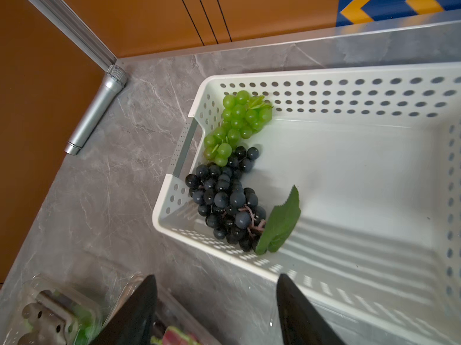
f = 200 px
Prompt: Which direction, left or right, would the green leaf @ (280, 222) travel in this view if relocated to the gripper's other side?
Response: Left

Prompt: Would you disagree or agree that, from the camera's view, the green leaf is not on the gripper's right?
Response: Disagree

